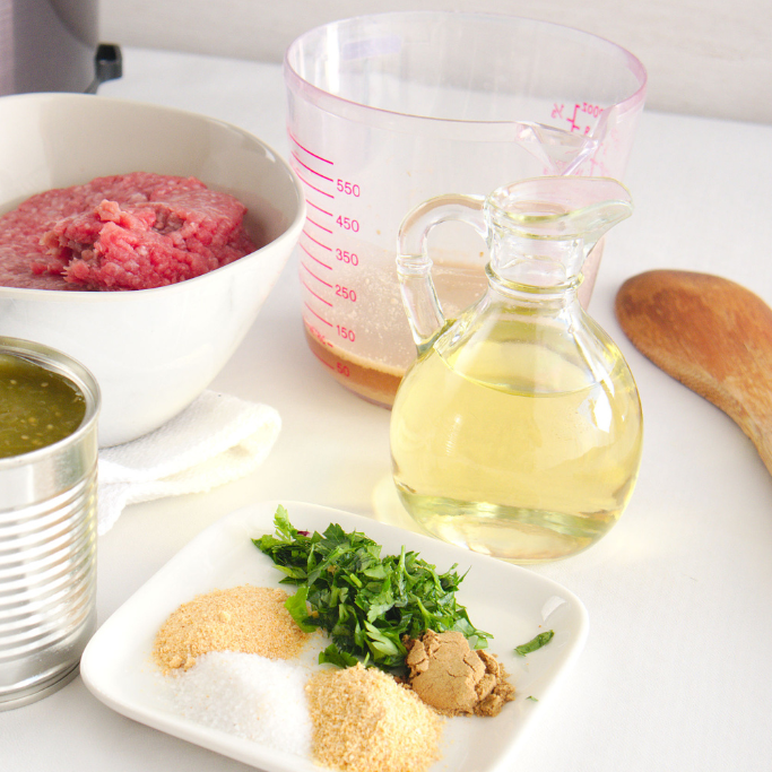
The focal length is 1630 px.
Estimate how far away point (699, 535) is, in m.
0.604
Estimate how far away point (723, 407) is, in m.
0.676
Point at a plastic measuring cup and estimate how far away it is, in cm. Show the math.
Pixel: (430, 147)
Edge pixels: (305, 331), (555, 26)
Size in pixels = sqrt((555 - 305)^2 + (331 - 26)^2) = 394 px
Real size: about 15.8 cm
Distance = focal length * real size / size in pixels = 1630 * 15.8 / 394 = 65.4 cm
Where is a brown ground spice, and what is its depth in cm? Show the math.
Pixel: (228, 626)
Edge pixels: (155, 639), (294, 619)
Size in pixels = sqrt((294 - 155)^2 + (639 - 619)^2) = 140 px
Real size: about 4.5 cm
Distance = focal length * real size / size in pixels = 1630 * 4.5 / 140 = 52.4 cm
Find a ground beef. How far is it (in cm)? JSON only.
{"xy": [107, 237], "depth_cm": 58.8}
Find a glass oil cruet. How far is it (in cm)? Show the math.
Pixel: (515, 379)
Edge pixels: (512, 560), (522, 181)
Size in pixels = sqrt((522 - 512)^2 + (560 - 181)^2) = 379 px
Real size: about 13.0 cm
Distance = focal length * real size / size in pixels = 1630 * 13.0 / 379 = 55.9 cm
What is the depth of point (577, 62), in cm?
69.0
